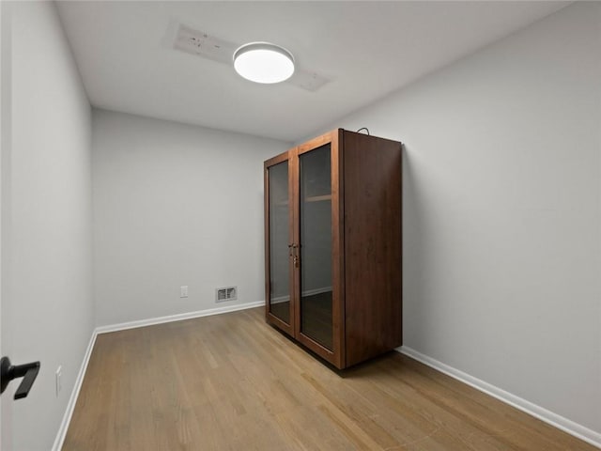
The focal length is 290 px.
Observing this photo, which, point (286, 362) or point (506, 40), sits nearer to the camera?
point (506, 40)

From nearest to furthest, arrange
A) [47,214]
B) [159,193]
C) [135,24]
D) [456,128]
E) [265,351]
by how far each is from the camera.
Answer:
[47,214] < [135,24] < [456,128] < [265,351] < [159,193]

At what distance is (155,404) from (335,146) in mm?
2169

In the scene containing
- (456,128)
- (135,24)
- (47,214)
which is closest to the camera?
(47,214)

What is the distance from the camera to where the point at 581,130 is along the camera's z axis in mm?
1582

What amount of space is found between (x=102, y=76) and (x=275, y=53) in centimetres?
154

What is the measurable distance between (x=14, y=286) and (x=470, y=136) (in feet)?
8.68

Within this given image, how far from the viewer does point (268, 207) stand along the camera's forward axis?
325 centimetres

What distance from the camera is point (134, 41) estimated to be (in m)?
1.92

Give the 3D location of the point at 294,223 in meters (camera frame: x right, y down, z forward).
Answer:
(-0.06, -0.02, 2.72)

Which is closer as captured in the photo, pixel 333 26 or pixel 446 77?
pixel 333 26

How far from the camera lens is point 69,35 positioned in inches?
72.6

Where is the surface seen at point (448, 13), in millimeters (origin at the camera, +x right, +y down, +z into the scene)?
(866, -1240, 1670)

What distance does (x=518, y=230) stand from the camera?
6.03 ft

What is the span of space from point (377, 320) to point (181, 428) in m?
1.56

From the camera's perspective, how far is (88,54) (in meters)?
2.04

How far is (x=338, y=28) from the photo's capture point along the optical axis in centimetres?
180

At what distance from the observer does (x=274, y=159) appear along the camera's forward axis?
3.04m

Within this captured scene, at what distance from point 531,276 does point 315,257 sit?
1.51 metres

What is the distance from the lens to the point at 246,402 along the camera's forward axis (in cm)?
188

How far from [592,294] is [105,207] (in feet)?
13.2

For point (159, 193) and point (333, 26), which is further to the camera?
point (159, 193)

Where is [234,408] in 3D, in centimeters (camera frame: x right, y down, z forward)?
(-42, 117, 182)
